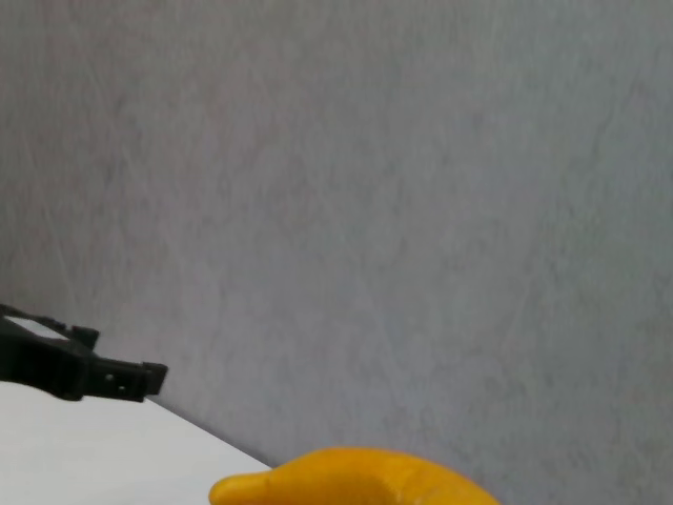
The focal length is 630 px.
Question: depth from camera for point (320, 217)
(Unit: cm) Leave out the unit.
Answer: 68.4

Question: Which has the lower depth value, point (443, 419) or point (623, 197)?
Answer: point (623, 197)

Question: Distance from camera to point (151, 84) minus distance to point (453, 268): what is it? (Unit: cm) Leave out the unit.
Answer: 22.5

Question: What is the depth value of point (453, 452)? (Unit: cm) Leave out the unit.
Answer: 59.8

